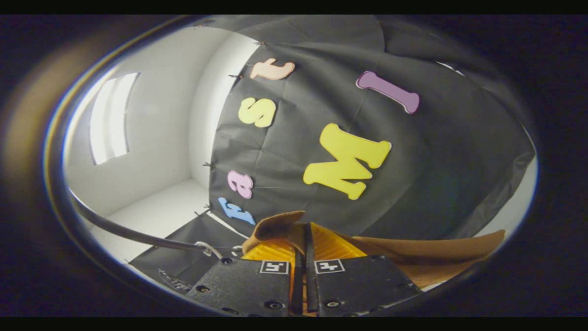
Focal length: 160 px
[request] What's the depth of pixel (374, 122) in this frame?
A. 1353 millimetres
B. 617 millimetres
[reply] B
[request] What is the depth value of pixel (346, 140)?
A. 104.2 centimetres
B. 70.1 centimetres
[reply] B
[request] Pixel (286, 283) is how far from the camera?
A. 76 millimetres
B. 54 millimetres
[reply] B
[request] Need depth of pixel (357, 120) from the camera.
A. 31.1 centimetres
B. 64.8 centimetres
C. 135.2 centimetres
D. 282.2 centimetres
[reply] B
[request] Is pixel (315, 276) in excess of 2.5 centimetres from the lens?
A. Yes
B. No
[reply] A
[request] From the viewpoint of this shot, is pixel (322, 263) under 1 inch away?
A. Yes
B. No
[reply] B
